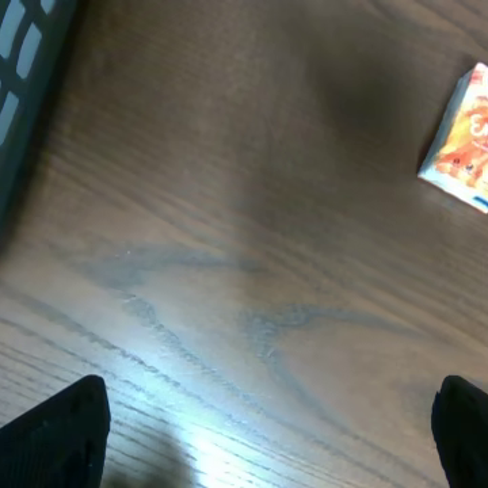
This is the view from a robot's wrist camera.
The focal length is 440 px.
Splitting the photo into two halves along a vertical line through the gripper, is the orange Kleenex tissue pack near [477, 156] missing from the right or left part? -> left
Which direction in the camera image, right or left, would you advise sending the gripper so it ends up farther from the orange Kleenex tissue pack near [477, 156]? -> left
